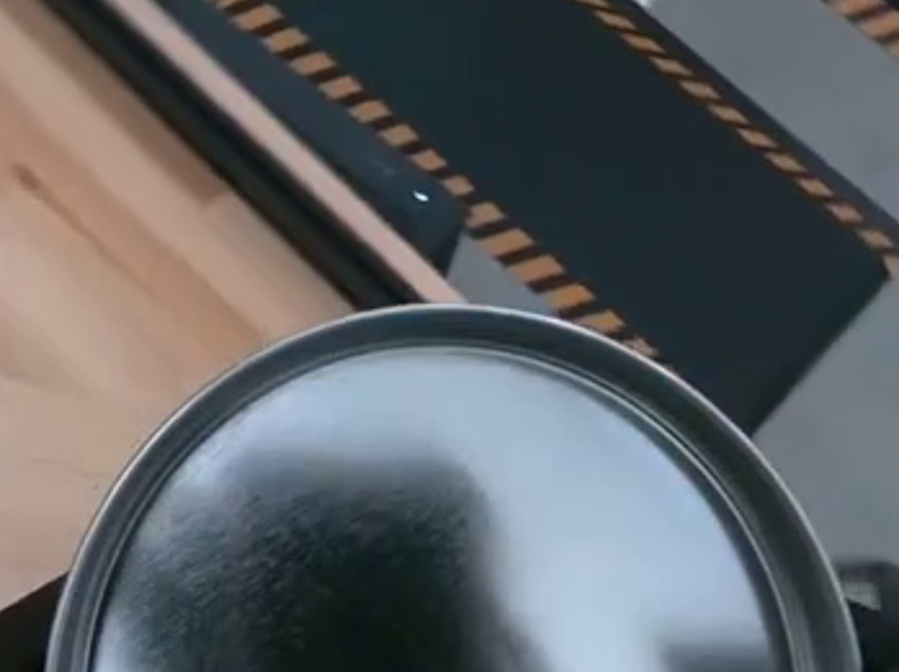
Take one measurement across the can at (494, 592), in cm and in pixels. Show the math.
True size ≈ 6.9 cm
Opposite edges: (63, 592), (841, 592)
Size in pixels = 841 - 63 = 778 px
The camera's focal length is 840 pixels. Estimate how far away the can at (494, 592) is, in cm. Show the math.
Distance from the camera = focal length · true size / size in pixels = 840 · 6.9 / 778 = 7.4 cm
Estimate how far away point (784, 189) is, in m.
1.409
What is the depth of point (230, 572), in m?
0.073
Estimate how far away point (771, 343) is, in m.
1.331
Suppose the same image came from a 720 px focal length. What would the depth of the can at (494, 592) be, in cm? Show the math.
Distance from the camera = focal length · true size / size in pixels = 720 · 6.9 / 778 = 6.4 cm
